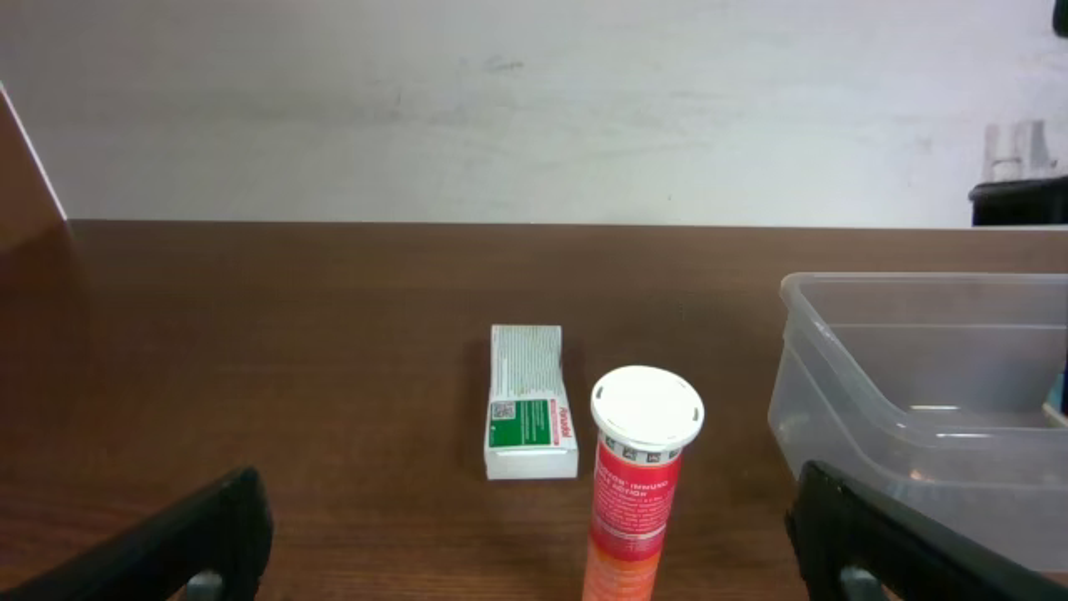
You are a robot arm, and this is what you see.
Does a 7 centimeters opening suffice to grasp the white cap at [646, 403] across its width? Yes
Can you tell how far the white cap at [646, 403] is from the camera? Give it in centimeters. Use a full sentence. In this image, the depth of the white cap at [646, 403] is roughly 16.3 centimeters.
